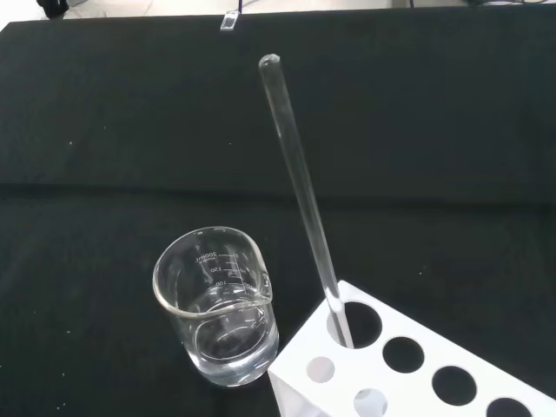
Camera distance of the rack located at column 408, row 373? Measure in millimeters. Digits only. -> 272
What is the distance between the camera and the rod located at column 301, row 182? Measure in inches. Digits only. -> 9.2
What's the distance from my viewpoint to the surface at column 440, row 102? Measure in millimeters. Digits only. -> 555
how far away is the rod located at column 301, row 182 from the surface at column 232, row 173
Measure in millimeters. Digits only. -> 291
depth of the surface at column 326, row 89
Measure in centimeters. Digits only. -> 59.3
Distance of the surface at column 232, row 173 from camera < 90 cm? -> yes
